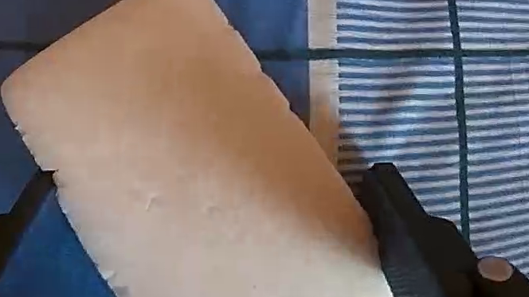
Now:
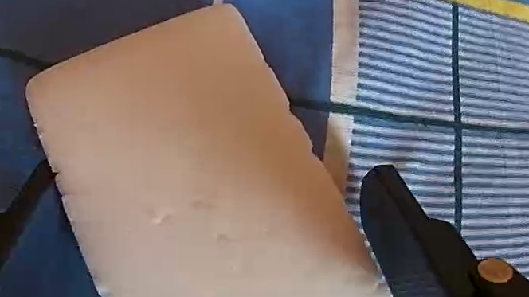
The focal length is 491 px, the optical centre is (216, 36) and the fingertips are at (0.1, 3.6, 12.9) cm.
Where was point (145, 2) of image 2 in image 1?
out of view
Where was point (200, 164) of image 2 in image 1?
[181, 143]
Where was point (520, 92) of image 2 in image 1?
[525, 10]
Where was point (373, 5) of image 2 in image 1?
out of view
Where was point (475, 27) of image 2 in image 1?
out of view
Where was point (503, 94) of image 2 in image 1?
[506, 13]
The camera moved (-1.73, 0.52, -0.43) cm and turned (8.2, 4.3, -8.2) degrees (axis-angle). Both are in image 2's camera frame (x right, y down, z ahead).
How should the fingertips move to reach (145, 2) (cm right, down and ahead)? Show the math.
Match in image 1: out of view, so can't triangulate
Estimated depth ≈ 13.7 cm
Right of the camera = (x - centre x) * depth / focal length = (145 - 216) * 13.7 / 491 = -2.0 cm
Down from the camera = (y - centre y) * depth / focal length = (2 - 36) * 13.7 / 491 = -0.9 cm
From the fingertips = (right, down, depth) - fingertips = (-2.0, -0.9, 13.7) - (0.1, 3.6, 12.9) = (-2.1, -4.5, 0.8) cm
Is that point where the fingertips would close? no
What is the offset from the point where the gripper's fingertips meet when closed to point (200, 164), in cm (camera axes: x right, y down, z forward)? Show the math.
Match in image 1: (181, 143)
Lens distortion: small
Corrected for the turn = (181, 143) rotated by (-8.2, -4.3, 8.2) degrees = (121, 211)
Disparity in x = 121 - 200 = -79 px
Pixels from centre = 121 - 216 = -95 px
Depth = (focal length * move right - pixels from centre * move ahead) / disparity = (491 * (-1.73) - (-95) * (-0.43)) / (-79) = (-849.43 - 40.85) / (-79) = -890.28 / (-79) = 11.3 cm
Right of the camera = (x - centre x) * depth / focal length = (200 - 216) * 11.3 / 491 = -0.4 cm
Down from the camera = (y - centre y) * depth / focal length = (164 - 36) * 11.3 / 491 = 2.9 cm
From the fingertips = (right, down, depth) - fingertips = (-0.4, 2.9, 11.3) - (0.1, 3.6, 12.9) = (-0.5, -0.7, -1.6) cm
Is that point where the fingertips would close? maybe
